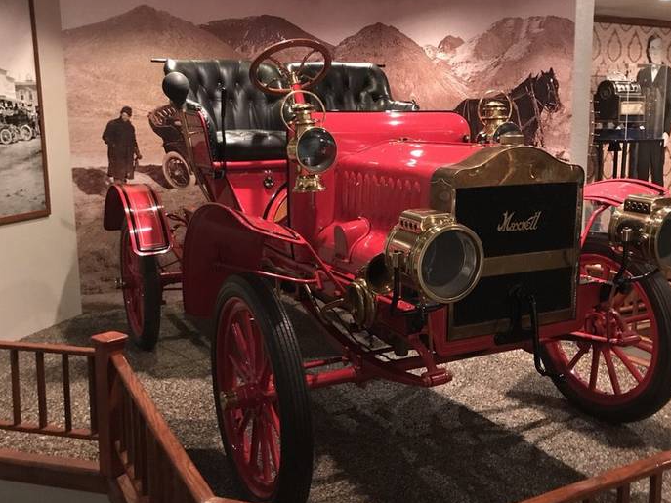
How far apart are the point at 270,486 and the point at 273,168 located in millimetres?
1674

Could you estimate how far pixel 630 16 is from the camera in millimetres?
7527

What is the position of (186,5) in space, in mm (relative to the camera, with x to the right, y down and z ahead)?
(-1020, -1680, 4712)

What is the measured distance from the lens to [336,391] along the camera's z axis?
3.27 metres

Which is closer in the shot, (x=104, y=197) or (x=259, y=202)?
(x=259, y=202)

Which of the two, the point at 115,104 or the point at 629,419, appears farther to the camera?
the point at 115,104

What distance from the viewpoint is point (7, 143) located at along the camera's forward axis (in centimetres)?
394

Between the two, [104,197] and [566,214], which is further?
[104,197]

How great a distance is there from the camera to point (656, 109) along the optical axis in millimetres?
6724

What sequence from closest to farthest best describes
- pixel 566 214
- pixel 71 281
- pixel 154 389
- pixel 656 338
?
pixel 566 214
pixel 656 338
pixel 154 389
pixel 71 281

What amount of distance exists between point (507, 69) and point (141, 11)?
9.35 feet

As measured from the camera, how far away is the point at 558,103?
5446 millimetres

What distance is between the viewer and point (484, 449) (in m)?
2.65

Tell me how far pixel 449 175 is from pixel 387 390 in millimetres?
1474

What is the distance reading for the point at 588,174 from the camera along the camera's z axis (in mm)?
7029

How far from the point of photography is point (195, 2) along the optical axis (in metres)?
4.74

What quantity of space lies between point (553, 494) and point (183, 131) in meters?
2.81

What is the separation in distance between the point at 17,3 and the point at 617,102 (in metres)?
4.92

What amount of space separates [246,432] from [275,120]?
2160mm

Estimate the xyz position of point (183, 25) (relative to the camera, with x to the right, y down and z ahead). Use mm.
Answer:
(-1043, -1545, 4729)

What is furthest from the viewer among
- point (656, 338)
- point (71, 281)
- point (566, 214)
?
point (71, 281)

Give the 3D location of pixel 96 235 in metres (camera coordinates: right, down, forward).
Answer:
(-1.60, -0.10, 4.63)

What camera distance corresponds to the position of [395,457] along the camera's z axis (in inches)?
103
